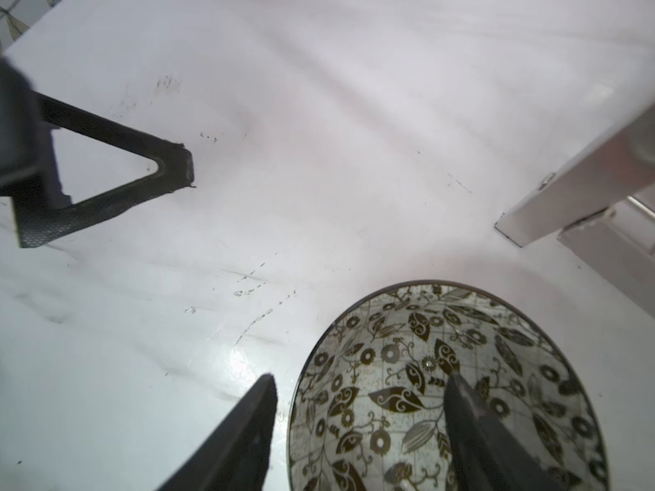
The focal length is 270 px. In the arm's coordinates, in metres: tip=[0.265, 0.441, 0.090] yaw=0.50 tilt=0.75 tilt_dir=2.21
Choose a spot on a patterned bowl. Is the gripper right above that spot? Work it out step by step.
Patterned bowl: pixel (421, 331)
Going straight down, the gripper lands at: (369, 361)
Gap right in the image ≈ 0.029 m
Gap up in the image ≈ 0.015 m
Image right, in the arm's axes = (cos(yaw), sin(yaw)) = (cos(0.50), sin(0.50)) = (0.878, 0.479)
Image up, in the arm's axes = (-sin(yaw), cos(yaw)) = (-0.479, 0.878)
Move = gap right · image right + gap up · image up = 0.029 · (0.878, 0.479) + 0.015 · (-0.479, 0.878) = (0.018, 0.027) m
New position = tip + move = (0.265, 0.441) + (0.018, 0.027) = (0.283, 0.468) m
Length of the move = √(0.018² + 0.027²) = 0.032 m
Lined up (within 0.02 m)? 0.032 ≥ 0.02, so no
